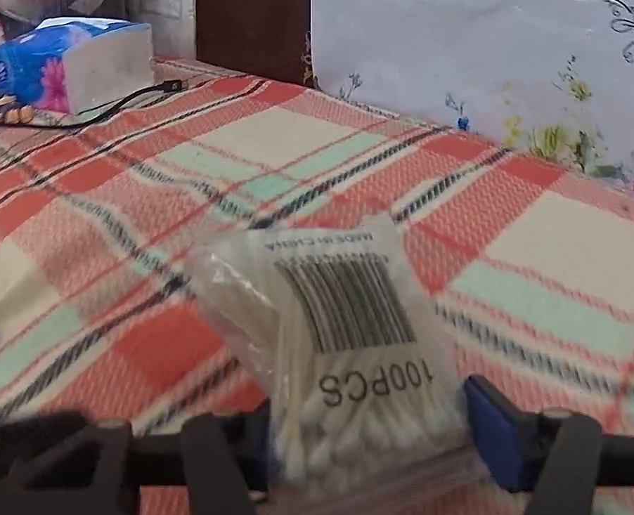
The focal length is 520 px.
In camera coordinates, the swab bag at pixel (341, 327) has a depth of 12cm.
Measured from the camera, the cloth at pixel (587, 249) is 21cm away.
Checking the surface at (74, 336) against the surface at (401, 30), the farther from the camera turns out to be the surface at (401, 30).
